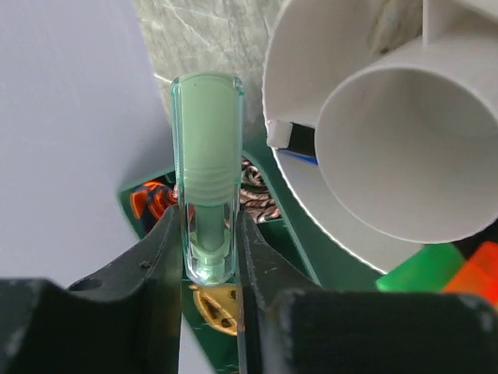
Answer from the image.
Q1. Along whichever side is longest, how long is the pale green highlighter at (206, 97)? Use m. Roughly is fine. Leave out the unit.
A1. 0.09

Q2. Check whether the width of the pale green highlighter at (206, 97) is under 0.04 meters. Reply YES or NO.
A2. YES

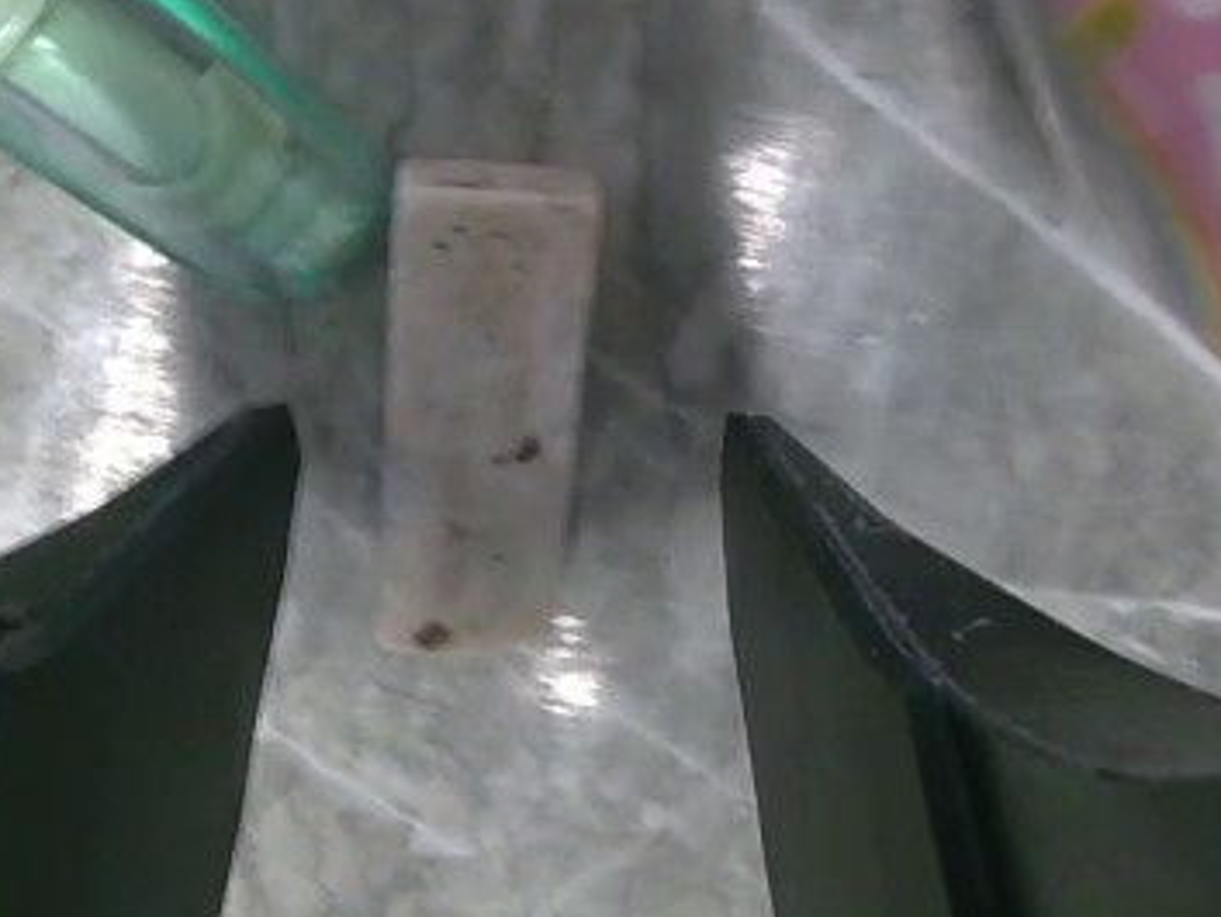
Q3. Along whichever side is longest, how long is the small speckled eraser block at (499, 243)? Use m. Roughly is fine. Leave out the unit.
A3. 0.05

